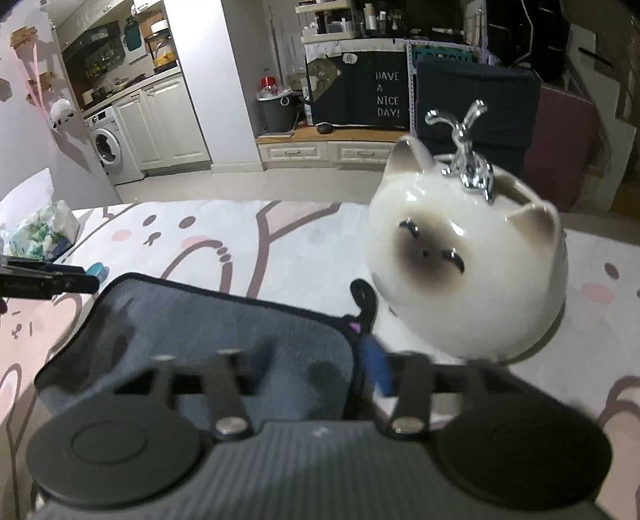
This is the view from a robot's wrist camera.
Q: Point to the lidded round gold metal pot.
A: I'd need a view that shows the lidded round gold metal pot, and this one doesn't.
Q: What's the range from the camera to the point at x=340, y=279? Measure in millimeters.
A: About 263 millimetres
